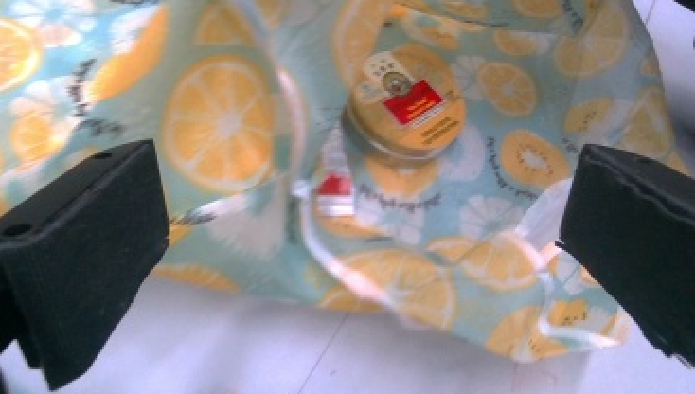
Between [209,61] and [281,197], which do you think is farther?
[281,197]

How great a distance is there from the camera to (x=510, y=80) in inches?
11.82

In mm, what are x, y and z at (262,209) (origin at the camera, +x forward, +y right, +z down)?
(158, -33, 5)

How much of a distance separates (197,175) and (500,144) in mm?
200

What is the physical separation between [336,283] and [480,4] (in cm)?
17.8

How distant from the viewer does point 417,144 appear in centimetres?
22.6

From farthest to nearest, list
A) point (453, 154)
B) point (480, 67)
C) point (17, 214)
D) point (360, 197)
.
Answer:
point (480, 67), point (453, 154), point (360, 197), point (17, 214)

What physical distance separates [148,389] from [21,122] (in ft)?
0.465

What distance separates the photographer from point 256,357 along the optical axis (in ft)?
0.602

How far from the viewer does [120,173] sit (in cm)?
7.1

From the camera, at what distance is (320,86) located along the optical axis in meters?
0.148

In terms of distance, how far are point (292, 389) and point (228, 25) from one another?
150 mm

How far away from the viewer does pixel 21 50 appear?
0.211 metres

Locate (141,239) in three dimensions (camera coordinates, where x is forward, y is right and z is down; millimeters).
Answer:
(77, -39, 8)

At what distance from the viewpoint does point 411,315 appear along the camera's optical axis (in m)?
0.165

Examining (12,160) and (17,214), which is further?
(12,160)

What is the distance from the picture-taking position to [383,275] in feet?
0.556

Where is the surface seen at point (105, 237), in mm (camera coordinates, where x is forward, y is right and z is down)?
(68, -41, 7)

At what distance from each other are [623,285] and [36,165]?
7.61 inches

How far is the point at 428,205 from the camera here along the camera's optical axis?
0.240 metres

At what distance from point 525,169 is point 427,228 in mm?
86

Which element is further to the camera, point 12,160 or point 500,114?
point 500,114

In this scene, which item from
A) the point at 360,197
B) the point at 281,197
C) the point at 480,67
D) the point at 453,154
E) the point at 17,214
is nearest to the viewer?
the point at 17,214
